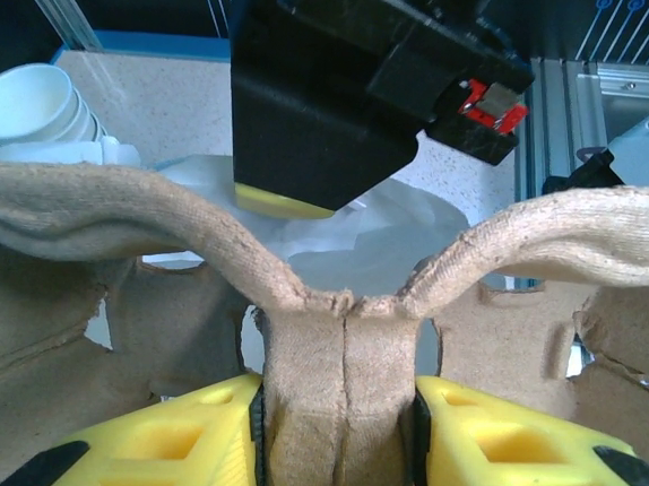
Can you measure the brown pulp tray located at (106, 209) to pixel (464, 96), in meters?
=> 0.072
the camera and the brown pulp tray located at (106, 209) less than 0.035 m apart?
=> no
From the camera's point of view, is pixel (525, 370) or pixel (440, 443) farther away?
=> pixel (525, 370)
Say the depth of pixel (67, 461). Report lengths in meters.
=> 0.060
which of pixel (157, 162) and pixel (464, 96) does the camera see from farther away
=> pixel (157, 162)
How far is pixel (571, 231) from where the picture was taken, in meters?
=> 0.070
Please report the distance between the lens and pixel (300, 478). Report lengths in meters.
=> 0.076
